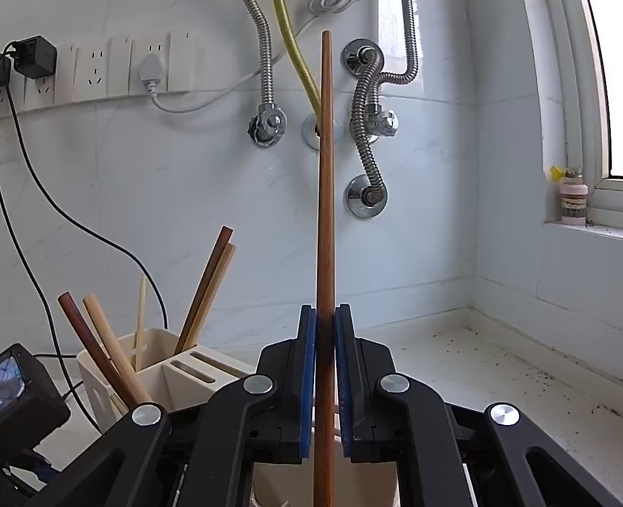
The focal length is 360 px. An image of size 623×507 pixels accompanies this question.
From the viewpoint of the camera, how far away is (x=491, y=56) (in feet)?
1.527

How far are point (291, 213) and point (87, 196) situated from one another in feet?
0.941

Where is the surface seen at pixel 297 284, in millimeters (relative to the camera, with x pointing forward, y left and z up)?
(510, 20, -44)

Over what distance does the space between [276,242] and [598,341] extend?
464 millimetres

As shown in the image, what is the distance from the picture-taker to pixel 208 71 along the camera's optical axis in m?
0.413

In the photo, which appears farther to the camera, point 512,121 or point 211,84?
point 512,121

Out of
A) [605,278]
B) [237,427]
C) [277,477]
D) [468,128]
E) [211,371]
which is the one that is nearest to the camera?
[237,427]

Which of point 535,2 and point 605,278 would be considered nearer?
point 605,278

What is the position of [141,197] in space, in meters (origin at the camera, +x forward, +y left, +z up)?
(0.430, 0.225, 0.071)

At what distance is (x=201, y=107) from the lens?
0.423m

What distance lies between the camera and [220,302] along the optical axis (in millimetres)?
486

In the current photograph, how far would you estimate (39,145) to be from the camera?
371 millimetres

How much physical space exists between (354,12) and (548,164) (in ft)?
1.199

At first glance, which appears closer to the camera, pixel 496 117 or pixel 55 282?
pixel 55 282

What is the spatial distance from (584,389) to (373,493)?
1.316ft

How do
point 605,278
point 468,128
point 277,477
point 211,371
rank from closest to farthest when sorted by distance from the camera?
point 277,477 < point 211,371 < point 605,278 < point 468,128

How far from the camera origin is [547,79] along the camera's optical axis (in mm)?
391

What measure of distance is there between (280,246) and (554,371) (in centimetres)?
43.7

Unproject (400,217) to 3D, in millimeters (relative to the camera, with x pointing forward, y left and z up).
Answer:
(532, -137, 54)

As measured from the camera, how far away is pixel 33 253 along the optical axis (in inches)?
15.73

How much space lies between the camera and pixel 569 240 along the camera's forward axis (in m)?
0.386

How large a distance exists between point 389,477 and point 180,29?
1.697 feet

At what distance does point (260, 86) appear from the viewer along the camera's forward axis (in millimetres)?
416
